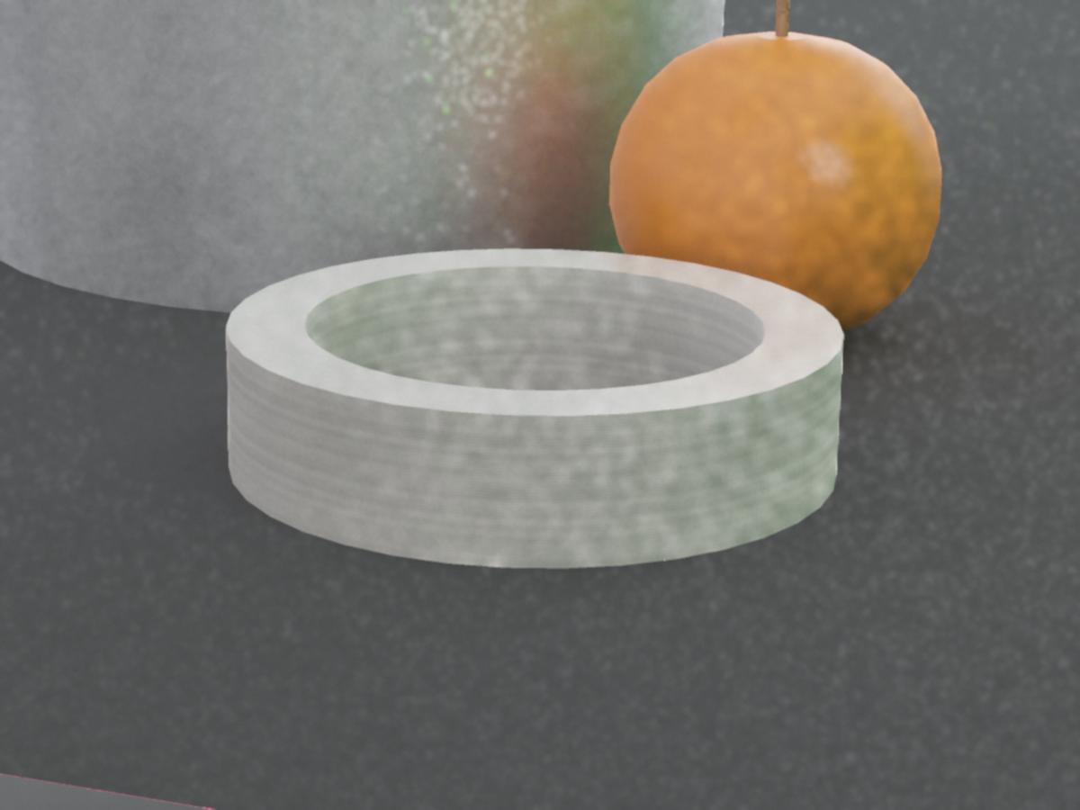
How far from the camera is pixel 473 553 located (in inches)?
16.15

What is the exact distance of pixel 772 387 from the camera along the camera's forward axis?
419 mm

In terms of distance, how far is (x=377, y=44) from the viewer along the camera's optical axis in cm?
52.6

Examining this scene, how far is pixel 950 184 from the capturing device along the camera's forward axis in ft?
2.19

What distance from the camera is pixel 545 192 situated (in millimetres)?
548

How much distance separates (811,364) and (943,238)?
193 mm

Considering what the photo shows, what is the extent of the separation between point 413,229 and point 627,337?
70mm

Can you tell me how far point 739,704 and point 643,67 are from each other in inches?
8.76

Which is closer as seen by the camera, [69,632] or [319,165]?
[69,632]

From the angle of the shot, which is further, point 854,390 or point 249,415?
point 854,390

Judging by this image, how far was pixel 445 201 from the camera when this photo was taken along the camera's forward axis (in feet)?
1.77

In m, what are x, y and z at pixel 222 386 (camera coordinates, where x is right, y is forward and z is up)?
(-0.058, 0.496, 0.003)

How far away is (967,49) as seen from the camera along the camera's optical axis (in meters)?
0.85

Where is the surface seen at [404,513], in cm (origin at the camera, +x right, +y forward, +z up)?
(-2.0, 41.1, -1.6)

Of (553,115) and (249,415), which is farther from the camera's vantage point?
(553,115)

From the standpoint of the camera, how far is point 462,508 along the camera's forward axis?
0.41m

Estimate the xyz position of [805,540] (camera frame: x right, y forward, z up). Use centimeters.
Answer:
(4.1, 42.4, -2.1)

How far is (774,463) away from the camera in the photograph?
1.385 ft

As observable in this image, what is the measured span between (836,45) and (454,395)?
14.2cm

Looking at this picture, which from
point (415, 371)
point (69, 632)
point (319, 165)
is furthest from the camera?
point (319, 165)

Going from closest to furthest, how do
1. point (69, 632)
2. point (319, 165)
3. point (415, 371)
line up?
point (69, 632), point (415, 371), point (319, 165)

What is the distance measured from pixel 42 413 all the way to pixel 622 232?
0.381 feet

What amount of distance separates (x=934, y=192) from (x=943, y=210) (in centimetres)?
12.9
